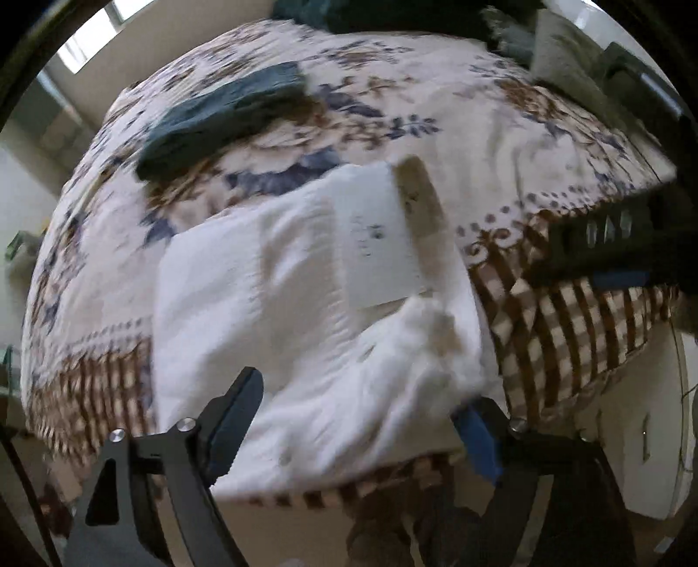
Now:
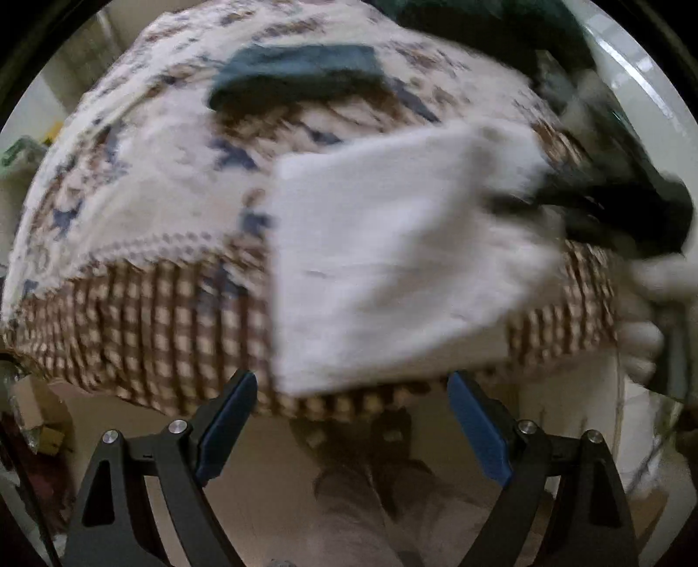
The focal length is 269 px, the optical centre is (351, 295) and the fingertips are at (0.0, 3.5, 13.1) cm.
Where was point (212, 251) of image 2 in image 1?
[144, 337]
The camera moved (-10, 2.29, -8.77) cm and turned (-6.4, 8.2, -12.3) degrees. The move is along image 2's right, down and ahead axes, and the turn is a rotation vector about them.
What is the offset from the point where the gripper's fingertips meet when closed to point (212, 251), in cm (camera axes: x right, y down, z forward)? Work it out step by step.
Same point in image 1: (144, 337)
Lens distortion: too large to triangulate
Depth ≈ 28.5 cm
Right of the camera ≈ -16.4 cm
Down from the camera ≈ -5.3 cm
Offset = (right, down, depth) − fingertips = (-16.4, -5.3, 28.5) − (0.0, 3.5, 13.1) = (-16.4, -8.8, 15.4) cm
Between the fingers? no
